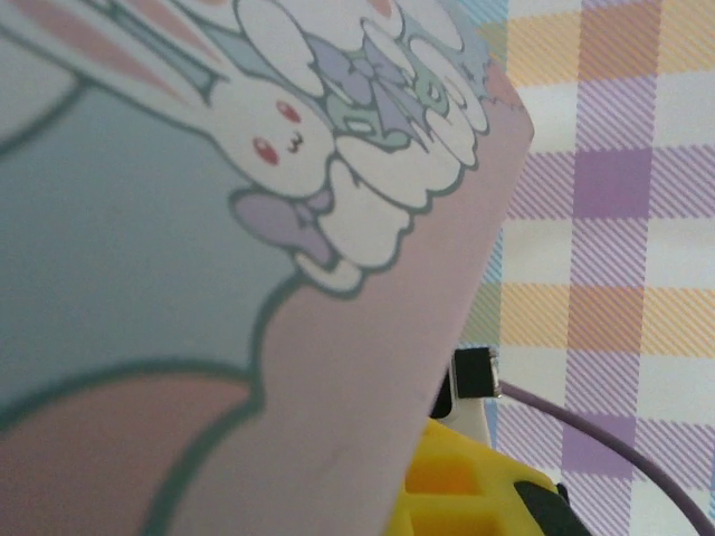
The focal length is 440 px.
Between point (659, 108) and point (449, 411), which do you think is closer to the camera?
point (449, 411)

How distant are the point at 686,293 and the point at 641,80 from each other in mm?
273

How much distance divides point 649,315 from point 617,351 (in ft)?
0.200

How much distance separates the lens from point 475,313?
0.628 metres

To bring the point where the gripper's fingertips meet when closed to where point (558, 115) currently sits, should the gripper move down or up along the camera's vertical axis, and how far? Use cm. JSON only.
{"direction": "up", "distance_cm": 23.8}

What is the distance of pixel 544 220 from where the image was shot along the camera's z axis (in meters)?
0.590

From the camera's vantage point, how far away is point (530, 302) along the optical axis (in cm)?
60.4

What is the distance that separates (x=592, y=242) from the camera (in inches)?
22.65

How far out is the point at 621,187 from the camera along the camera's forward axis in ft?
1.836

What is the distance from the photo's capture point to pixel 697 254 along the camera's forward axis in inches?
21.32

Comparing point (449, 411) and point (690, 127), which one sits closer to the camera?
point (449, 411)

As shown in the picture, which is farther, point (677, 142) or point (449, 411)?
point (677, 142)

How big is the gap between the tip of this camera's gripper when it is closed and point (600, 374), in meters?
0.606

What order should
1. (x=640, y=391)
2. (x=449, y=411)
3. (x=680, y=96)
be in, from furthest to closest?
1. (x=640, y=391)
2. (x=680, y=96)
3. (x=449, y=411)

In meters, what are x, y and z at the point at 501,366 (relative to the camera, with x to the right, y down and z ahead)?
(0.214, 0.139, 0.623)

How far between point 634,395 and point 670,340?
0.285 feet

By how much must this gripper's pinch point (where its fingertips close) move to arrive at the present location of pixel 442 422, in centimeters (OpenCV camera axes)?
(4.0, 3.2, 10.0)

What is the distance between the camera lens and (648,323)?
0.564 meters

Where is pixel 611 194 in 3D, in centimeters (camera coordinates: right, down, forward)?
(33.8, -9.7, 56.4)

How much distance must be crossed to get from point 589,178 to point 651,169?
0.072 metres

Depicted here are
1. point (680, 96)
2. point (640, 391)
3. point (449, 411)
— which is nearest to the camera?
point (449, 411)

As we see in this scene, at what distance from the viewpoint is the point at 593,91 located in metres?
0.559

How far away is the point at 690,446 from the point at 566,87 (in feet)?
1.618

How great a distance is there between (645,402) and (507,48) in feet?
1.658

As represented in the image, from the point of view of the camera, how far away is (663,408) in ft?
1.862

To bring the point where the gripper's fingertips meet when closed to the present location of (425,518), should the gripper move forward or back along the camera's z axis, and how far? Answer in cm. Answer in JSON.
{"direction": "back", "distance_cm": 3.5}

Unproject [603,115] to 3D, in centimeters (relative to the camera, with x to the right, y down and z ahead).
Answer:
(32.5, -19.8, 55.8)
